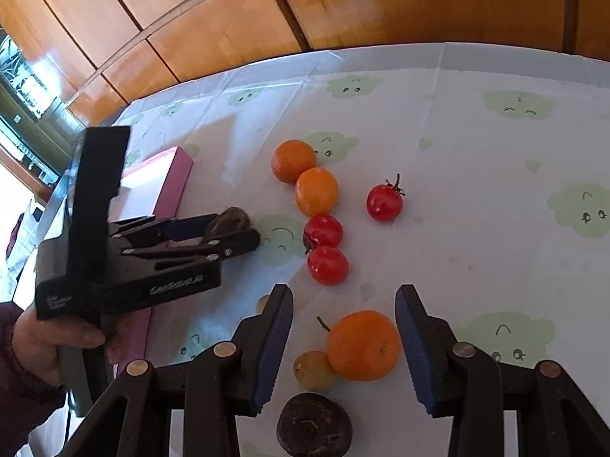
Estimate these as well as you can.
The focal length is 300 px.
<question>How wide must the gripper open to fit around the red tomato seen at (329, 266)? Tell me briefly.</question>
<answer>About 26 mm.</answer>
<question>camera to the orange seen at (364, 344) distance pls
Tell me briefly.</question>
<answer>147 mm, roughly.</answer>
<question>How far off is the dark fruit seen at (313, 430) from whoever took this picture? Tell me briefly.</question>
<answer>Somewhere near 135 mm.</answer>
